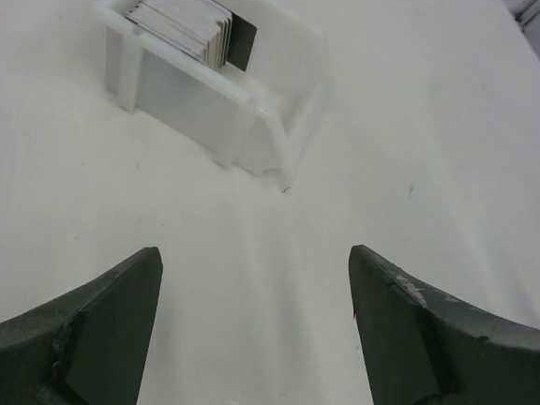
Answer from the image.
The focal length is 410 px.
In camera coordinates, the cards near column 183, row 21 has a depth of 0.279m.
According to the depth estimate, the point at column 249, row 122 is 0.286m from the camera.
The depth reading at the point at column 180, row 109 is 0.307m.
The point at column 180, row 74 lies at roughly 0.277m from the camera.
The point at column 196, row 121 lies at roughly 0.310m from the camera.
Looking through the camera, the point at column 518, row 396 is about 0.055m away.
